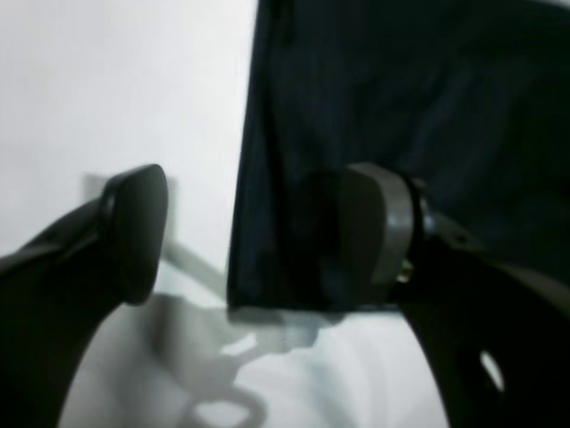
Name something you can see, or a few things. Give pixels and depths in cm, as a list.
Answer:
- T-shirt [409, 107]: 16.2 cm
- white worktop [24, 100]: 14.0 cm

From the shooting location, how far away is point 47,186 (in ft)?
0.483

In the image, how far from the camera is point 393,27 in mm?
156

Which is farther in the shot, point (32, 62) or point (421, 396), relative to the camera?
point (421, 396)

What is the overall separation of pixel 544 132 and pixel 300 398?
19.0cm

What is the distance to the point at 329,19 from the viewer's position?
0.152 m

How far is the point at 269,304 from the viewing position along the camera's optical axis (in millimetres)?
169

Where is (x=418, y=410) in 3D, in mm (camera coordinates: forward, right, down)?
(191, 77, 114)

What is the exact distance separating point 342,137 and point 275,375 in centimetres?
13.3

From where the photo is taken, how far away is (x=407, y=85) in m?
0.160

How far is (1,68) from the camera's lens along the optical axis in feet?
0.449

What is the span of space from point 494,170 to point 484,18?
0.073 meters

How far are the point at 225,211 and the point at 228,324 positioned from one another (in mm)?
61

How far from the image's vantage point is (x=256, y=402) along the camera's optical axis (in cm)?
18.0

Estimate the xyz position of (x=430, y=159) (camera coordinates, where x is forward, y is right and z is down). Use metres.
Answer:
(0.168, 0.072, -0.028)

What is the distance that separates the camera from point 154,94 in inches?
5.79
